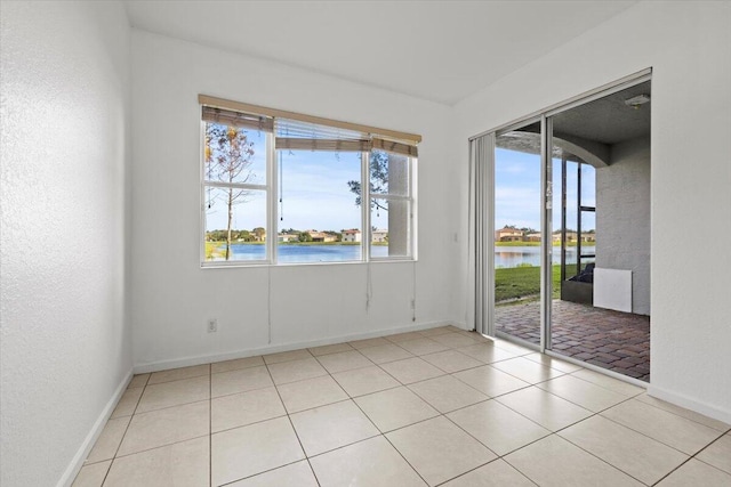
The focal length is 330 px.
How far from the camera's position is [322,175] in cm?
367

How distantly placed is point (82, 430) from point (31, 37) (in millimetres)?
1832

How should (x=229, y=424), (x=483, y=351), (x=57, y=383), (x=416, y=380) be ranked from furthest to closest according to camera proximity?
(x=483, y=351) > (x=416, y=380) > (x=229, y=424) > (x=57, y=383)

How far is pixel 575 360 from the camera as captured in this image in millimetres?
3016

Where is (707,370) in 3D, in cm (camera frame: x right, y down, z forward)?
(223, 83, 213)

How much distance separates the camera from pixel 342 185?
149 inches

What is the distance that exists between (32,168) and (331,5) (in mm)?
2265

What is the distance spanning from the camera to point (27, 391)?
1.21 m

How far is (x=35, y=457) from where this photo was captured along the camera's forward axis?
126cm

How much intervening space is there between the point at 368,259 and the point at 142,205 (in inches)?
89.9

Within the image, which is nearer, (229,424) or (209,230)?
(229,424)

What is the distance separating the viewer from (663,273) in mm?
2355

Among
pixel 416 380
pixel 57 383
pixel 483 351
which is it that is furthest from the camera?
pixel 483 351

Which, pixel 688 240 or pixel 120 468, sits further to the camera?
pixel 688 240

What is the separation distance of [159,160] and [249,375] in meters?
2.04

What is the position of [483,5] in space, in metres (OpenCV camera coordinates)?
(0.92, -1.85, 2.53)

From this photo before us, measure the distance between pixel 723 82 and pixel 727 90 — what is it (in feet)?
0.19

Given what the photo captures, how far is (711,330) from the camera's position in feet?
6.95

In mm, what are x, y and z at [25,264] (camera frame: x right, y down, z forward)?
(-1265, 77, 1213)

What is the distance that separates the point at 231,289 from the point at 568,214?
3.33 m

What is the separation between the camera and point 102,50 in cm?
204

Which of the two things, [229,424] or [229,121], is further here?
[229,121]

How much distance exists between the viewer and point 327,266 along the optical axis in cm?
359
